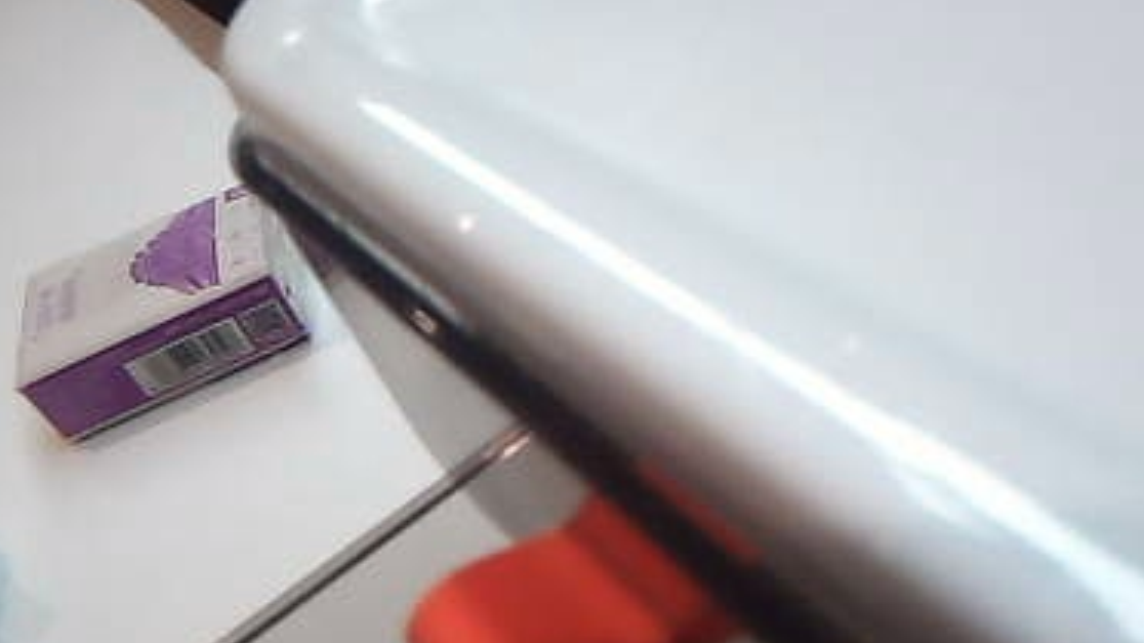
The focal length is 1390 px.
How long is the purple-and-white box physically? Answer in a sentence.
Answer:
That's around 7.5 cm.
